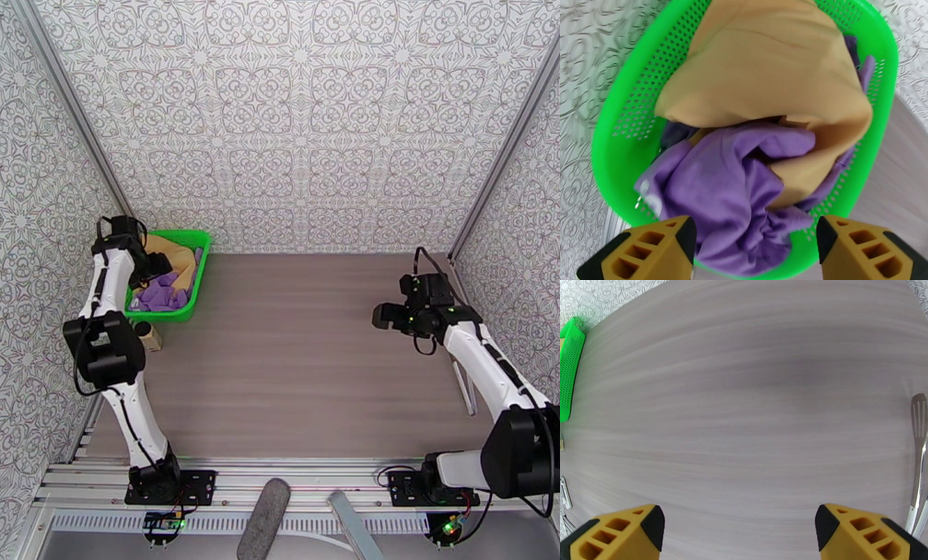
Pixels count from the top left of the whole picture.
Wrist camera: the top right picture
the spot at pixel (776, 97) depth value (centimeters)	15.8
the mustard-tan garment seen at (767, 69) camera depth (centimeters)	16.1
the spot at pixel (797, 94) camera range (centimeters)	15.7
